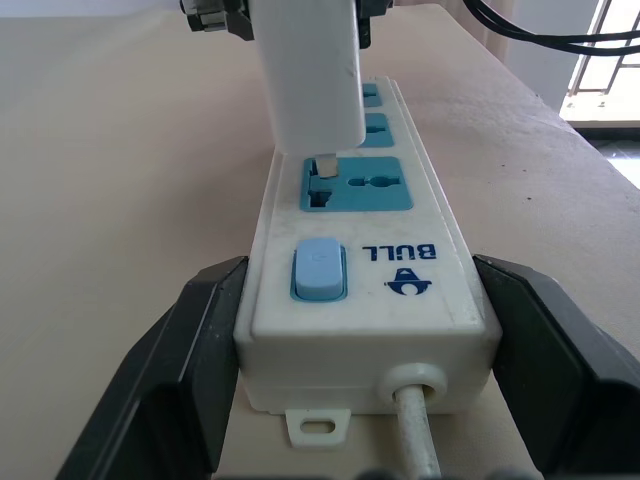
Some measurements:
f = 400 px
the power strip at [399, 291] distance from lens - 8.9 centimetres.
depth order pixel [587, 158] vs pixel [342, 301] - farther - Pixel [587, 158].
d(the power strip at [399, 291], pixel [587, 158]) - 17.5 centimetres.
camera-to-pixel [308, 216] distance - 11.3 centimetres.
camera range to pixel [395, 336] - 8.1 centimetres.
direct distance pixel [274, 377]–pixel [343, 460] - 2.6 centimetres.
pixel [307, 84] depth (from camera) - 9.0 centimetres.
